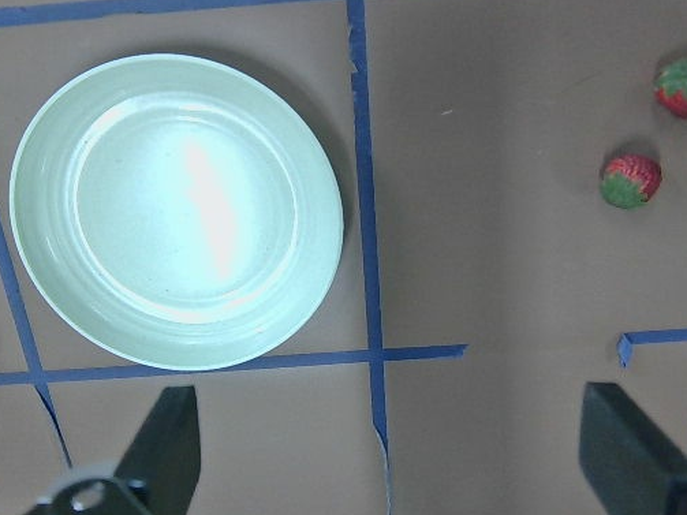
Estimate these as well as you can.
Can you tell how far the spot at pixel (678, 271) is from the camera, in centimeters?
41.6 centimeters
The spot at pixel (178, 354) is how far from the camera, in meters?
0.416 meters
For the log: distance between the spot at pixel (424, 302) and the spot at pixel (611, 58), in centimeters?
18.6 centimeters
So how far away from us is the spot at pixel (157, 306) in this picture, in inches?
16.4 inches
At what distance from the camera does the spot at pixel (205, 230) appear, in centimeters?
39.9 centimeters
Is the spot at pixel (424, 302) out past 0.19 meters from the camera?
Yep
